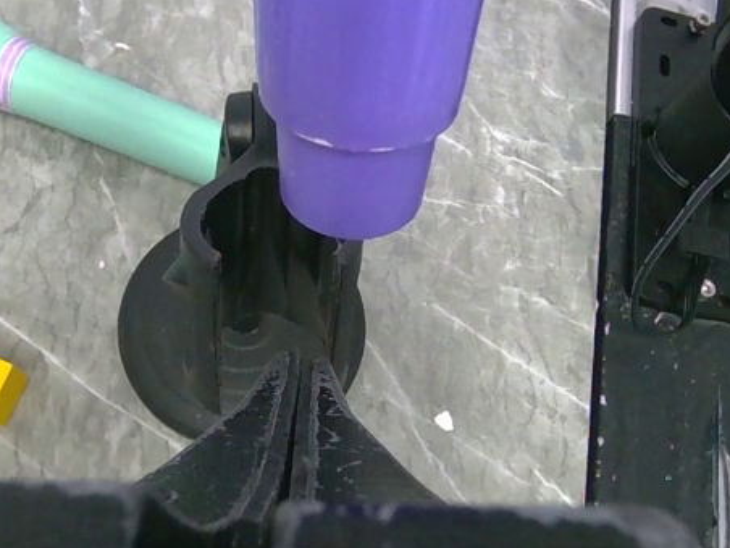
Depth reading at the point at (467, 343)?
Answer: 35.2 cm
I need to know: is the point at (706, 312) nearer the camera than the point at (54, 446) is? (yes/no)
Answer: no
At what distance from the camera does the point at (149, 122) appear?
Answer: 33.2 cm
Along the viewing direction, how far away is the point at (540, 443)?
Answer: 34.0 cm
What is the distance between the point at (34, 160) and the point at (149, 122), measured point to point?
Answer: 6.7 cm
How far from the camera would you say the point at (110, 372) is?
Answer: 31.5 cm
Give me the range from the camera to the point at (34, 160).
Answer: 34.7 cm
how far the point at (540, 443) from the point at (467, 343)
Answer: 5.9 cm
